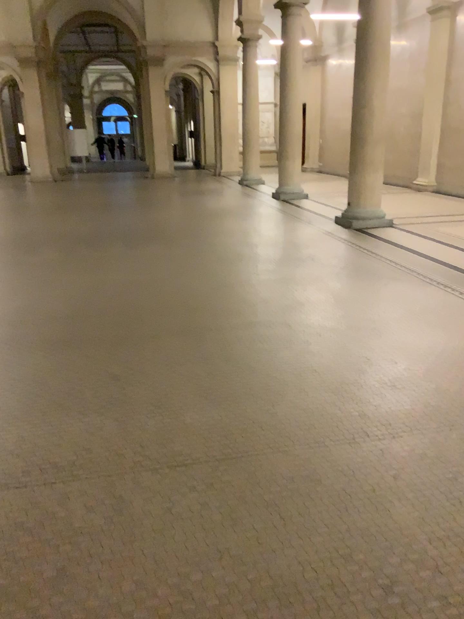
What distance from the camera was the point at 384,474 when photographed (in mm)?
2309

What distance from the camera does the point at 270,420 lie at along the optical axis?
276 centimetres

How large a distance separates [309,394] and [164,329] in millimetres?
1502

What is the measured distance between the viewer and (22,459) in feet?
8.08

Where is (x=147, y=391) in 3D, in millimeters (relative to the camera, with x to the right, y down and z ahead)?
(-506, 539, 3107)

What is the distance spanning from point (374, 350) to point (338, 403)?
2.78ft

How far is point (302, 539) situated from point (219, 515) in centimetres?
34

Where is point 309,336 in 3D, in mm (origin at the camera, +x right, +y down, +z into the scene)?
(594, 253, 3891)

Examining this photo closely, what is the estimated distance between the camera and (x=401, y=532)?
197 cm

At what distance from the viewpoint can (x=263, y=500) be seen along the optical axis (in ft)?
7.09

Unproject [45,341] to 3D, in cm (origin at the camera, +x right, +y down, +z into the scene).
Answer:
(-141, 29, 392)

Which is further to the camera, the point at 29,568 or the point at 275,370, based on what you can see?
the point at 275,370

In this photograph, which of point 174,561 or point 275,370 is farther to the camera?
point 275,370

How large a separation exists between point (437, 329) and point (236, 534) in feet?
8.72

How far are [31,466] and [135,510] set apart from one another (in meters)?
0.62

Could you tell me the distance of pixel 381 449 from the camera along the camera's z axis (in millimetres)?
2484

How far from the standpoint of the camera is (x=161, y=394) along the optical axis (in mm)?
3074

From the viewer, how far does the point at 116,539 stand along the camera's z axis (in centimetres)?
196

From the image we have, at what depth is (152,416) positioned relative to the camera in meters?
2.83

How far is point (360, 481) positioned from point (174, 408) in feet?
3.66
